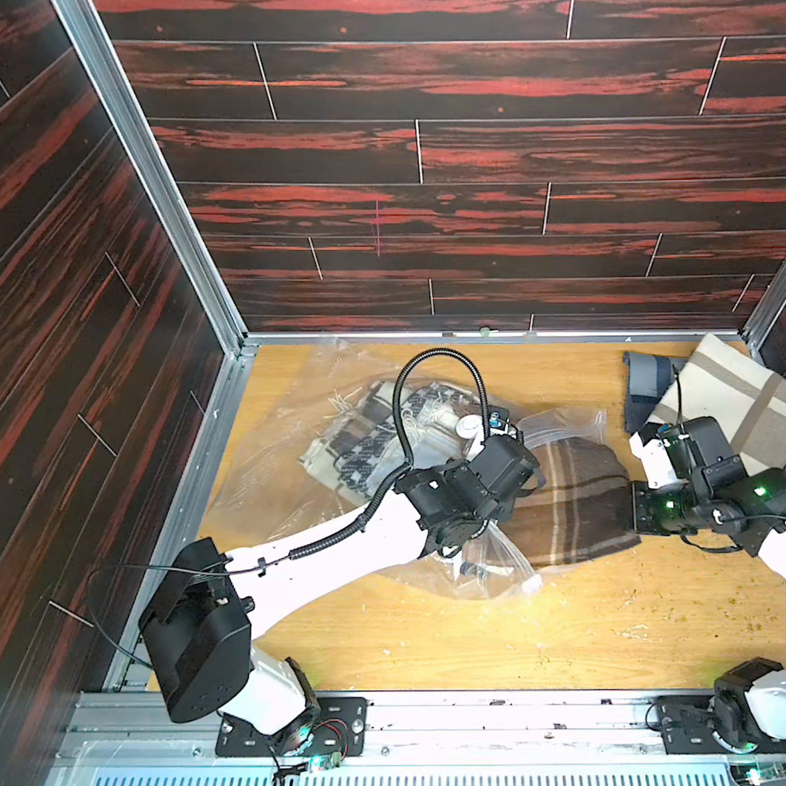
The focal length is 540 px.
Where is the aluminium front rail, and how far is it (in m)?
(426, 739), 0.750 m
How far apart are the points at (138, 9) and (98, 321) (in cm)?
43.8
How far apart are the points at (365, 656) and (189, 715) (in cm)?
41.4
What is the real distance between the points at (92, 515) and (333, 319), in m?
0.60
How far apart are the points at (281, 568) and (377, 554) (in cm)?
8.9
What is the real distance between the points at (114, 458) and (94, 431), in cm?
6.7
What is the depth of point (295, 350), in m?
1.22
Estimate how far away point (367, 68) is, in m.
0.81
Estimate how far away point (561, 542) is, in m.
0.80
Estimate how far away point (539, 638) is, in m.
0.83
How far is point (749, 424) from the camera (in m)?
1.00
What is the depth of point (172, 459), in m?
1.02
